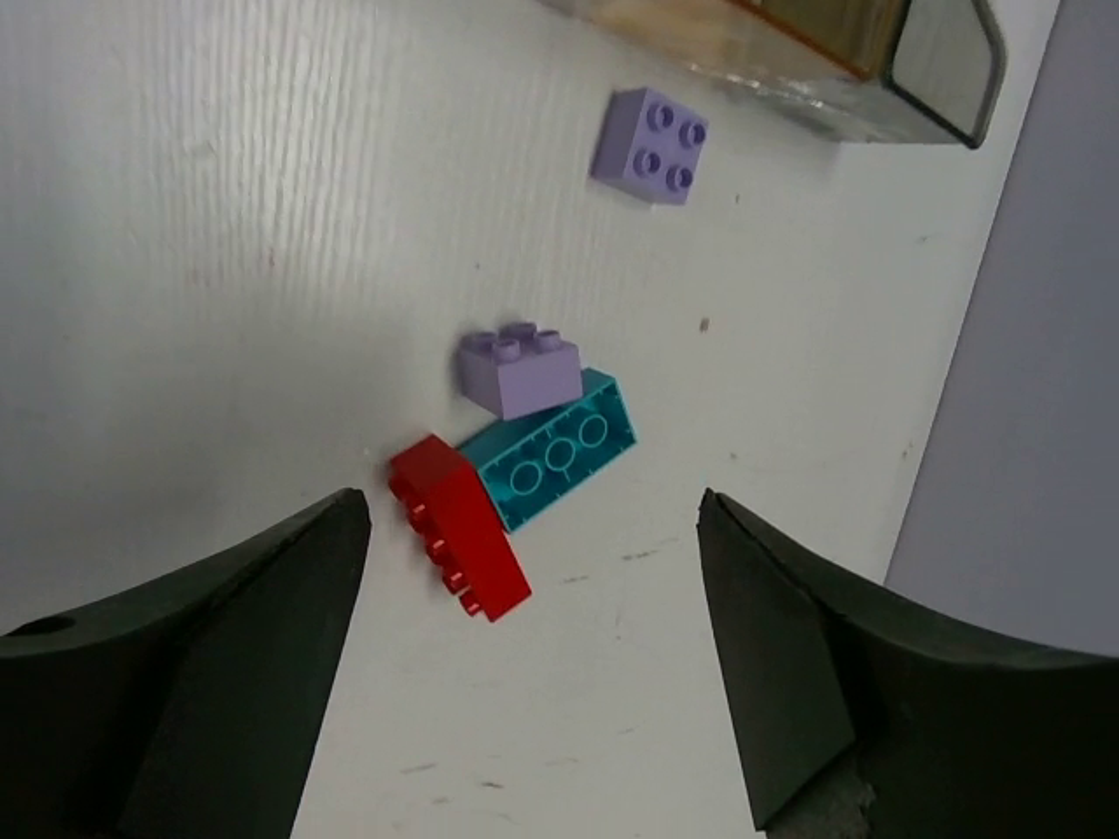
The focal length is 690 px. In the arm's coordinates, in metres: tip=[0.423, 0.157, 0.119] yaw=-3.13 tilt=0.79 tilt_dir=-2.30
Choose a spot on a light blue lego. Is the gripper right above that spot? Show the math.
Light blue lego: at (534, 458)
Going straight down, the gripper lands at: (367, 391)
Gap right in the image ≈ 0.055 m
Gap up in the image ≈ -0.031 m
Image right, in the arm's axes = (cos(yaw), sin(yaw)) = (cos(-3.13), sin(-3.13)) = (-1.000, -0.012)
Image up, in the arm's axes = (-sin(yaw), cos(yaw)) = (0.012, -1.000)
Move = gap right × image right + gap up × image up = 0.055 × (-1.000, -0.012) + (-0.031) × (0.012, -1.000) = (-0.055, 0.030) m
Goal = tip + move = (0.423, 0.157) + (-0.055, 0.030) = (0.368, 0.187) m
Length of the move = √((-0.055)² + 0.030²) = 0.063 m
Lined up (within 0.02 m)? 0.063 ≥ 0.02, so no
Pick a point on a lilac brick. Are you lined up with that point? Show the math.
Lilac brick: at (518, 371)
Going straight down, the gripper lands at: (367, 391)
Gap right in the image ≈ 0.041 m
Gap up in the image ≈ 0.009 m
Image right, in the arm's axes = (cos(yaw), sin(yaw)) = (cos(-3.13), sin(-3.13)) = (-1.000, -0.012)
Image up, in the arm's axes = (-sin(yaw), cos(yaw)) = (0.012, -1.000)
Move = gap right × image right + gap up × image up = 0.041 × (-1.000, -0.012) + 0.009 × (0.012, -1.000) = (-0.041, -0.009) m
Goal = tip + move = (0.423, 0.157) + (-0.041, -0.009) = (0.382, 0.148) m
Length of the move = √((-0.041)² + (-0.009)²) = 0.042 m
Lined up (within 0.02 m)? 0.042 ≥ 0.02, so no
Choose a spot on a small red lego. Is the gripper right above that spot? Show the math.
Small red lego: at (437, 485)
Going straight down, the gripper lands at: (367, 391)
Gap right in the image ≈ 0.012 m
Gap up in the image ≈ -0.027 m
Image right, in the arm's axes = (cos(yaw), sin(yaw)) = (cos(-3.13), sin(-3.13)) = (-1.000, -0.012)
Image up, in the arm's axes = (-sin(yaw), cos(yaw)) = (0.012, -1.000)
Move = gap right × image right + gap up × image up = 0.012 × (-1.000, -0.012) + (-0.027) × (0.012, -1.000) = (-0.012, 0.027) m
Goal = tip + move = (0.423, 0.157) + (-0.012, 0.027) = (0.411, 0.184) m
Length of the move = √((-0.012)² + 0.027²) = 0.030 m
Lined up (within 0.02 m)? 0.030 ≥ 0.02, so no
